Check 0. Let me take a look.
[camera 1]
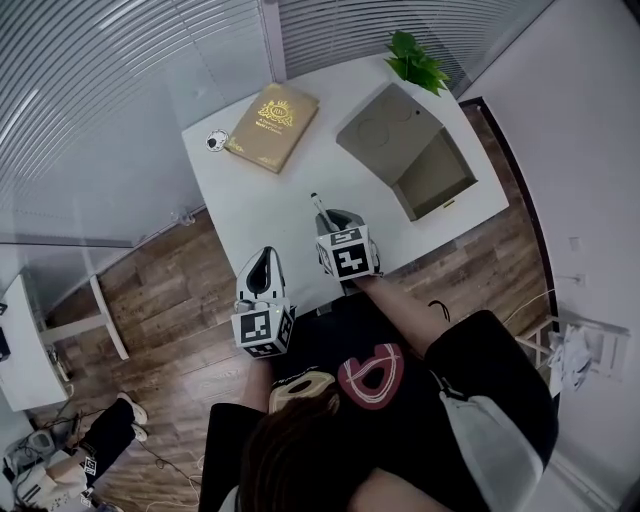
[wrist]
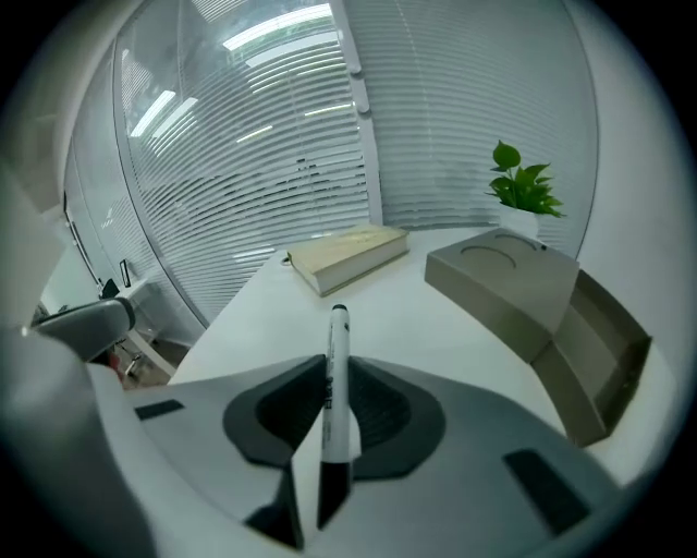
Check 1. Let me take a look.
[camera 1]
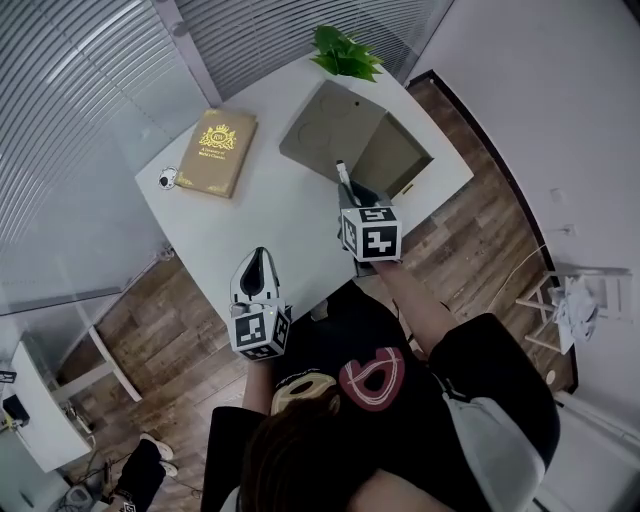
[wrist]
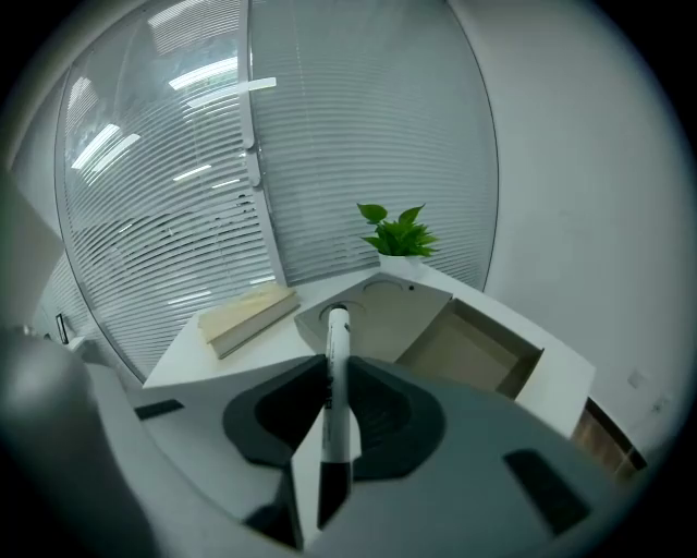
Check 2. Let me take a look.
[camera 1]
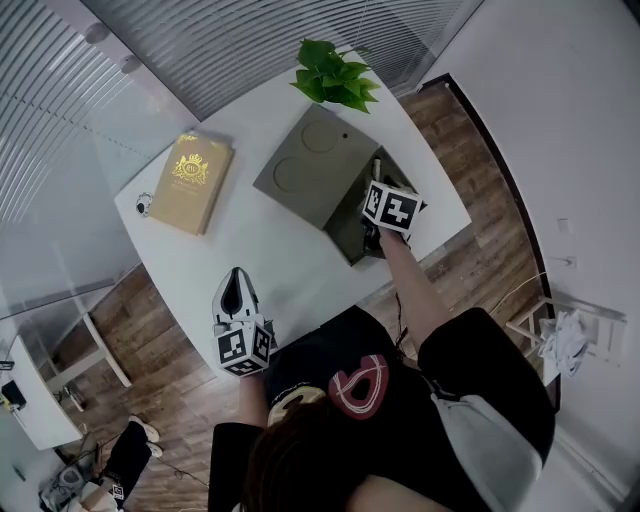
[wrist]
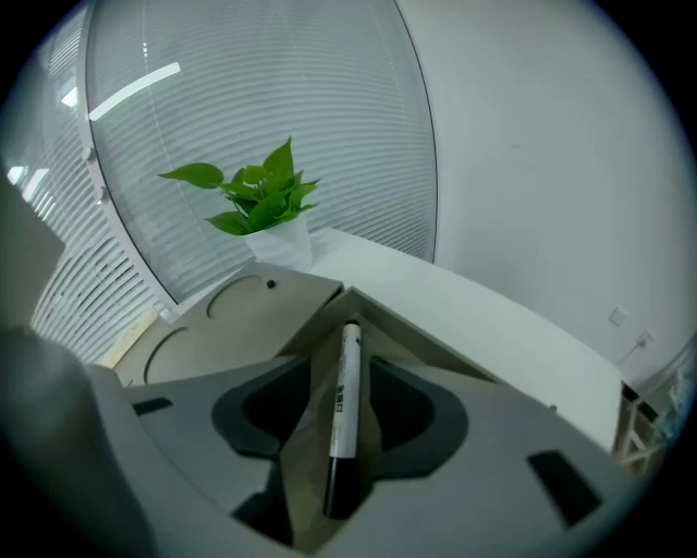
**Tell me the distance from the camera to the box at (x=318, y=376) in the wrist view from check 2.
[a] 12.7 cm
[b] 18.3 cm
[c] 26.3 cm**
a

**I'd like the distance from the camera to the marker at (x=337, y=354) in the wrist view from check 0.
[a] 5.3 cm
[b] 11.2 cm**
b

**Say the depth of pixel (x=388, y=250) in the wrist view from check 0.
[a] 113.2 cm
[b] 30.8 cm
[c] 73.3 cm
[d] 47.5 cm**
b

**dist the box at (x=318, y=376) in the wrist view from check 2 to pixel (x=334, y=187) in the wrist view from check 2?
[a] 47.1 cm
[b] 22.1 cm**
a

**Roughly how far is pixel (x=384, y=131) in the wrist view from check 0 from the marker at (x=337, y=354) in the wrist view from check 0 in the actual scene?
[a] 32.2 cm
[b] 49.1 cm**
b

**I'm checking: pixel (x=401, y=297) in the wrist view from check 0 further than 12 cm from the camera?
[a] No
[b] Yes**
b

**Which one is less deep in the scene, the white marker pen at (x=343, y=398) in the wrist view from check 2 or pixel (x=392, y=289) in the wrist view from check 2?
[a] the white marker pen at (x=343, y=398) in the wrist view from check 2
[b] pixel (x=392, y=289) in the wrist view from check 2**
a

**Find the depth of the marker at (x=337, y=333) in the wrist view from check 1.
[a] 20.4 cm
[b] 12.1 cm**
b

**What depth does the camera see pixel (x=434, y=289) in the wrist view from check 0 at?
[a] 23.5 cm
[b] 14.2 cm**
a

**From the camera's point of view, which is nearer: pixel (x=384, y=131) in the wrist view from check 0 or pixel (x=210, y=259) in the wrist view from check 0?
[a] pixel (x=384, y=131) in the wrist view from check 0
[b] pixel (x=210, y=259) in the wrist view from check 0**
a

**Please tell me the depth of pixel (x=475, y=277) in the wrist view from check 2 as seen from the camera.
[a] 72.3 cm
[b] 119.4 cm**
a

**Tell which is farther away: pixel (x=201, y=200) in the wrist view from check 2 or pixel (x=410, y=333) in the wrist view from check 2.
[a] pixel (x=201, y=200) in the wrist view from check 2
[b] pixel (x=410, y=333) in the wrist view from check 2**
a

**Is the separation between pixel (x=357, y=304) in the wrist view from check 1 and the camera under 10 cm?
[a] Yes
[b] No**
b

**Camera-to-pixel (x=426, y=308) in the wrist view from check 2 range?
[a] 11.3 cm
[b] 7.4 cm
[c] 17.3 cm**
c

